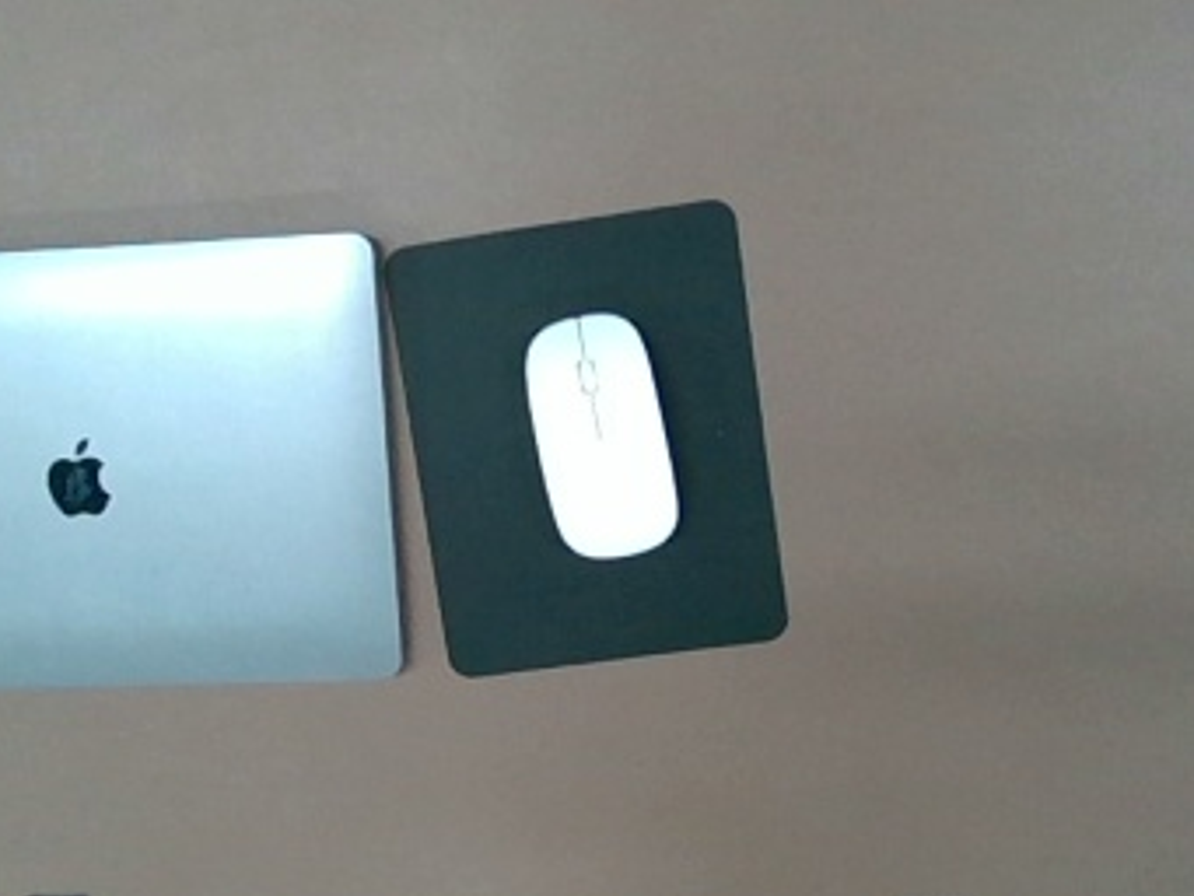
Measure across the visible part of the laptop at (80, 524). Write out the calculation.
Physical size ≈ 21.1 cm
Endpoints: (65, 252), (89, 685)
Apparent size = sqrt((89 - 65)^2 + (685 - 252)^2) = 434 px
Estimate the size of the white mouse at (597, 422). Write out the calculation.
Physical size ≈ 11.3 cm
Endpoints: (576, 316), (624, 556)
Apparent size = sqrt((624 - 576)^2 + (556 - 316)^2) = 245 px
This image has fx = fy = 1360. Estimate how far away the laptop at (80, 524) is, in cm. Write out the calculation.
Distance = focal length * physical size / apparent size = 1360 * 21.1 / 434 = 66.1 cm
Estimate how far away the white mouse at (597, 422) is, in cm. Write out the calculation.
Distance = focal length * physical size / apparent size = 1360 * 11.3 / 245 = 62.7 cm
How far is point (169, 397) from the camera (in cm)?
63.9
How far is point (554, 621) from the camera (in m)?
0.653
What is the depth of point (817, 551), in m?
0.642
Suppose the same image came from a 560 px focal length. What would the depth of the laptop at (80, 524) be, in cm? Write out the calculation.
Distance = focal length * physical size / apparent size = 560 * 21.1 / 434 = 27.2 cm
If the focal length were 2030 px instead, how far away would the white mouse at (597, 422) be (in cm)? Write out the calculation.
Distance = focal length * physical size / apparent size = 2030 * 11.3 / 245 = 93.6 cm
